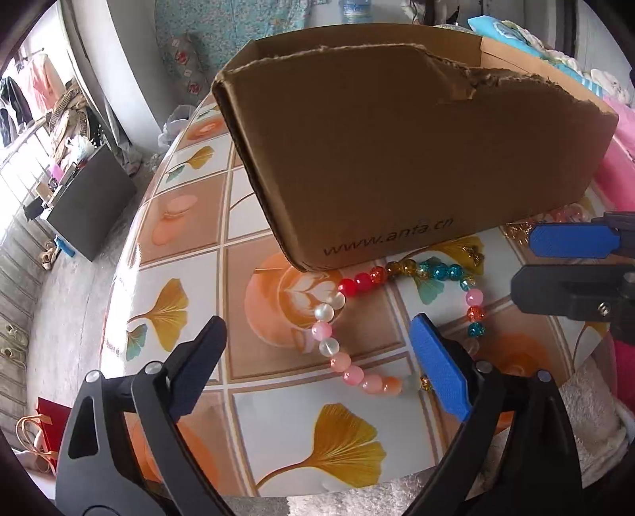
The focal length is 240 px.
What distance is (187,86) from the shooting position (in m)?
1.344

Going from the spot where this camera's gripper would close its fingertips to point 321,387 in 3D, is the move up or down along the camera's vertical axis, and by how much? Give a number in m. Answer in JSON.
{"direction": "down", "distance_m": 0.031}

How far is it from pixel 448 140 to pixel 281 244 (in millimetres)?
89

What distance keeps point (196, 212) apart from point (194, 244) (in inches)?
1.51

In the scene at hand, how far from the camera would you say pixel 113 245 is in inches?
36.97

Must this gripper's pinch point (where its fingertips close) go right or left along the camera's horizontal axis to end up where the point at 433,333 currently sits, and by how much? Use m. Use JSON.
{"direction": "right", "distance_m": 0.048}

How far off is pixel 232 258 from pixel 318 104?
122 mm

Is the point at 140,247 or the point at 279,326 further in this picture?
the point at 140,247

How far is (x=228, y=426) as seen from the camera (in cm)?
9.7

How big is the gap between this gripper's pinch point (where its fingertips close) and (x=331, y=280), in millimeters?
22

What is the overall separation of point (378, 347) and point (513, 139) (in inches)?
4.83

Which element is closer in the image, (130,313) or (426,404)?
(426,404)

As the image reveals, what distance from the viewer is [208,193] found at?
206 millimetres

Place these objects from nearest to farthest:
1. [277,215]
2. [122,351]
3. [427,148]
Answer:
[427,148]
[277,215]
[122,351]

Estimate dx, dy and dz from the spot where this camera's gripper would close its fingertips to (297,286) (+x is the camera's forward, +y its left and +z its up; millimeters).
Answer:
(10, 12, 15)

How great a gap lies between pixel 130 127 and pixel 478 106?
1.937 meters

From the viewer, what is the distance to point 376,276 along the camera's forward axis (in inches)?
5.15

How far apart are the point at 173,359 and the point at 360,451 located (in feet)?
0.302

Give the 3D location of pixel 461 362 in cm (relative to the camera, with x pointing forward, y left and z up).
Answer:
(7.0, -5.1, -3.9)

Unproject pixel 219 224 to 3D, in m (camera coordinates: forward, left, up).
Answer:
(0.179, 0.078, 0.022)

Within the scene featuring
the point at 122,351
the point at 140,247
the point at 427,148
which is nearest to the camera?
the point at 427,148

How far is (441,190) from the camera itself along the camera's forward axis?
4.00 inches

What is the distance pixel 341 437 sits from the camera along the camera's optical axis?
0.298ft

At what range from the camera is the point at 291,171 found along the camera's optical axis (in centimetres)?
8.2

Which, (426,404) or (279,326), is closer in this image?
(426,404)

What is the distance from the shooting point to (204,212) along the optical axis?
19.1 centimetres

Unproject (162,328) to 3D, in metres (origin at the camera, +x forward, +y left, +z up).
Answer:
(0.133, 0.104, -0.051)
